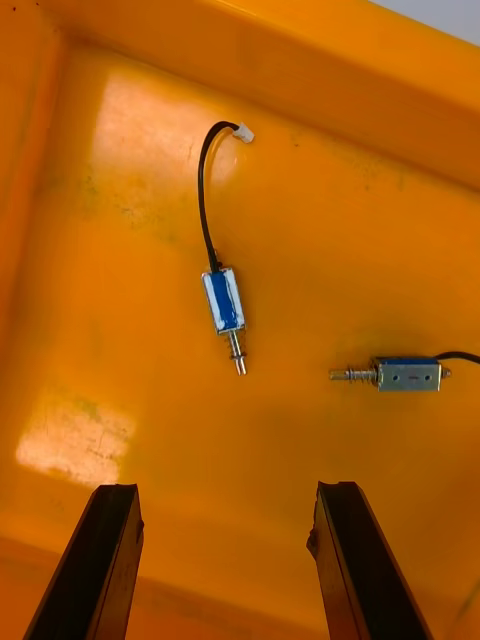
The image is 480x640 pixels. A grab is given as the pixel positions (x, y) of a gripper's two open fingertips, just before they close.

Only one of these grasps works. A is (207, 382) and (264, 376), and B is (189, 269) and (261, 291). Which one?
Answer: B

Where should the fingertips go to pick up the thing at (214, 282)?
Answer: [[187, 306], [262, 290]]

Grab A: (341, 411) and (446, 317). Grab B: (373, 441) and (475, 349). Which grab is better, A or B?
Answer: A

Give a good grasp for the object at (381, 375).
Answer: [[376, 400], [383, 334]]

